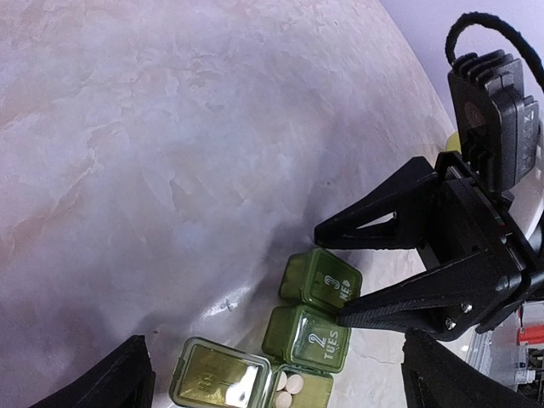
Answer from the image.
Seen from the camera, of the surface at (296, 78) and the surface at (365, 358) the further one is the surface at (296, 78).
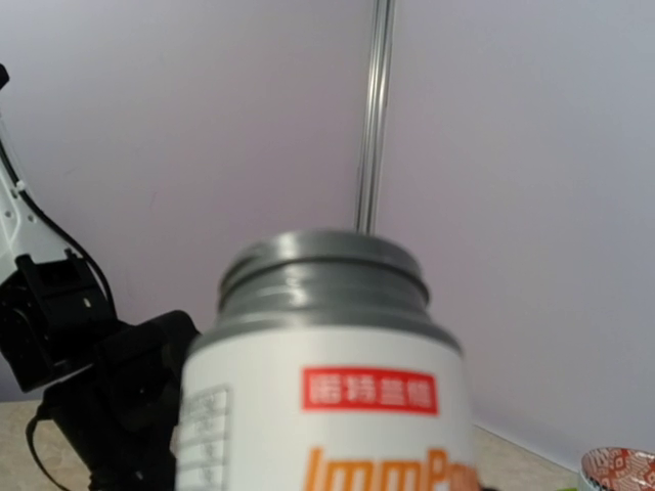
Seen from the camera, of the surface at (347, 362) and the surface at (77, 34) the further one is the surface at (77, 34).
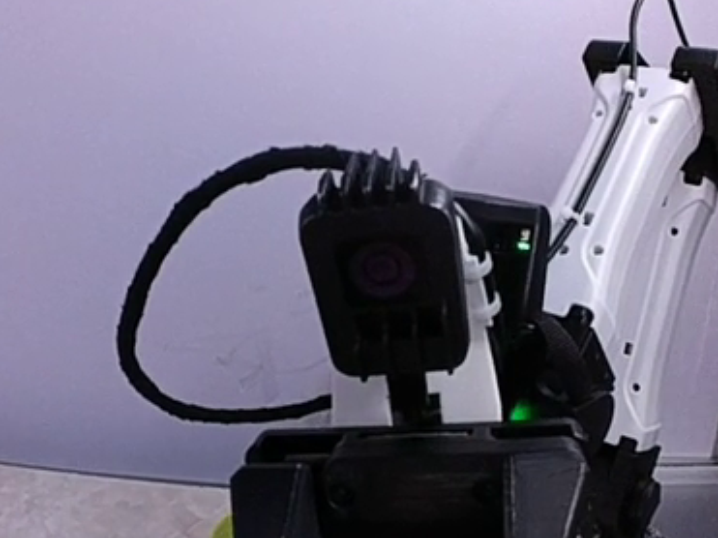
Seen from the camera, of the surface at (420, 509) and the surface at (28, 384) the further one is the surface at (28, 384).
